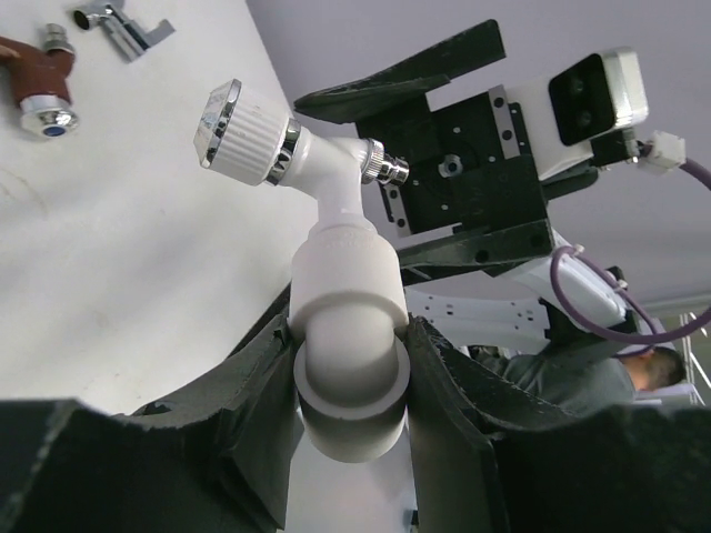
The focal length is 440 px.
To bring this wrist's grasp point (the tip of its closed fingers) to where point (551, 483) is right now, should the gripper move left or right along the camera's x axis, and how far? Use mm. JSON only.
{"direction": "right", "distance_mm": 21}

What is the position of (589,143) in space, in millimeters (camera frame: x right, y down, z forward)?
(134, -75, 250)

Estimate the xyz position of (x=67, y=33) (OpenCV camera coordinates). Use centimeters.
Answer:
(-26.2, -21.5, 38.7)

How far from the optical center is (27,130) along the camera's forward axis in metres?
0.339

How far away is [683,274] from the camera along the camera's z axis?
780mm

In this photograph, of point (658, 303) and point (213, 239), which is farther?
point (658, 303)

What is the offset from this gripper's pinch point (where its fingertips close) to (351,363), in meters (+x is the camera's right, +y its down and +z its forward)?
(0.000, 0.007, -0.032)

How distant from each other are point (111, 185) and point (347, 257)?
352mm

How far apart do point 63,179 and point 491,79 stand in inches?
24.06

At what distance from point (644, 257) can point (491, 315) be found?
0.421m

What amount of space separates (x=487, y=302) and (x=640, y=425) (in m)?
0.563

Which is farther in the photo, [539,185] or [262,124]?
[539,185]

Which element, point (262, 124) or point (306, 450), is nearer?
point (262, 124)

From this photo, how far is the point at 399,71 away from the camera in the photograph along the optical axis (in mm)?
237

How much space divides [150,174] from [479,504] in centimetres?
46.4

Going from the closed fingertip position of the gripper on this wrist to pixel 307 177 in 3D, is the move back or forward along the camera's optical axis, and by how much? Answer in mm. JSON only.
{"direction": "forward", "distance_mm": 36}

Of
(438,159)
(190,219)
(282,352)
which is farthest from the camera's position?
(190,219)

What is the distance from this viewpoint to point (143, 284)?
40.9 cm

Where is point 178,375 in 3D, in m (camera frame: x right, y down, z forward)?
(-0.176, 0.100, 0.424)

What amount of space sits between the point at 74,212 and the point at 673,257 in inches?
35.31

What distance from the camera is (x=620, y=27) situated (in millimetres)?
616

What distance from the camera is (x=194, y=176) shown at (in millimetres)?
502

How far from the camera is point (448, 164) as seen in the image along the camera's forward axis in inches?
11.11

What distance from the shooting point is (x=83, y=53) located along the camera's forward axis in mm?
400

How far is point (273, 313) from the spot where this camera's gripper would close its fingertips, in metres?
0.452

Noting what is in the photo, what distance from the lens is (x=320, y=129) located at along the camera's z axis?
31.65 inches

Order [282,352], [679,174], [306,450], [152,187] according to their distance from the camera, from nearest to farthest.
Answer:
[282,352] → [152,187] → [306,450] → [679,174]
